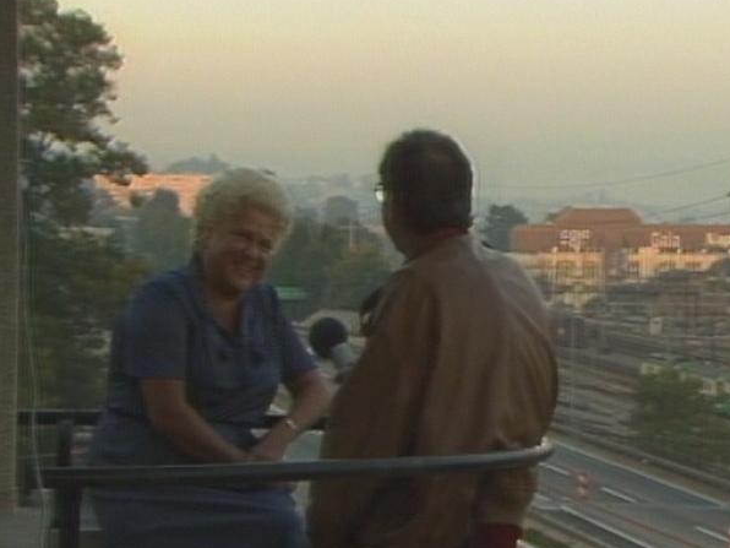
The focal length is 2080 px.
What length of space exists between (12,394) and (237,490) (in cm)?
70

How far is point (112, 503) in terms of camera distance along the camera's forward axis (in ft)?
13.9

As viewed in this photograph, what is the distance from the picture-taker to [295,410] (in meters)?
4.75

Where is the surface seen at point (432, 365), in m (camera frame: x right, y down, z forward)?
(0.13, 0.18, 3.96)

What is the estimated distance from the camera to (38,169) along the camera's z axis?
453cm

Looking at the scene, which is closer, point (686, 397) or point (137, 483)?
point (137, 483)

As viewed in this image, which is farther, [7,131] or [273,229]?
[273,229]

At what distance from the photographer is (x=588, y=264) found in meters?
8.99

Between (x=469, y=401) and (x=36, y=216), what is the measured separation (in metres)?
1.06

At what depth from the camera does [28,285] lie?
4242 millimetres

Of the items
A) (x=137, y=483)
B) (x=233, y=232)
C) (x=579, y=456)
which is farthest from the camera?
(x=579, y=456)

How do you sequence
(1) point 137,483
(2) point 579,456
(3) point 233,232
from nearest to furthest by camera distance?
(1) point 137,483
(3) point 233,232
(2) point 579,456

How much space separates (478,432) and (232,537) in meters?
0.56

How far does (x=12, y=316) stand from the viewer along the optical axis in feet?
12.2

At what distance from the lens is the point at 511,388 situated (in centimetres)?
407

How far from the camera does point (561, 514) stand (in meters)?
11.4

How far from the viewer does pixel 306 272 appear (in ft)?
16.9

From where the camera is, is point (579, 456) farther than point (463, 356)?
Yes

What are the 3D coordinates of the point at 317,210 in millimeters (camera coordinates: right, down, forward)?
(-122, -165, 5396)

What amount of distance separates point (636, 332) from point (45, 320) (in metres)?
6.47

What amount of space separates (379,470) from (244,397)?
0.65 metres

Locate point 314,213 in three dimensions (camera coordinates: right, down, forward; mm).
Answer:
(-130, -153, 5306)

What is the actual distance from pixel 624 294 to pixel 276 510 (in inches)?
238
